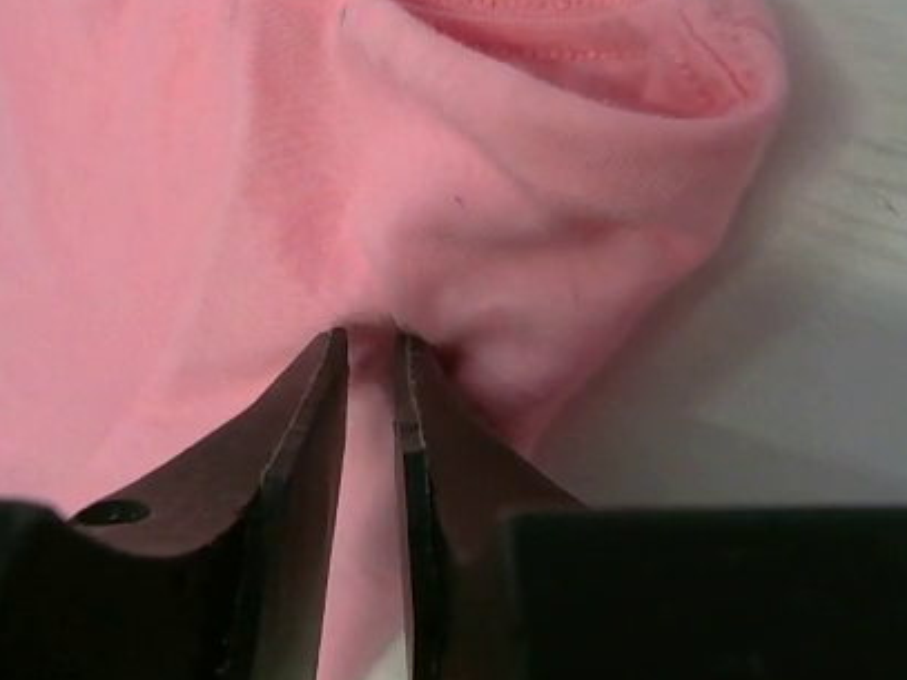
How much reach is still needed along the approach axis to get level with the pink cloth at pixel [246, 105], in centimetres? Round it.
4 cm.
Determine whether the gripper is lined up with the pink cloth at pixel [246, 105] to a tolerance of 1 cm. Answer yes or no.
No.
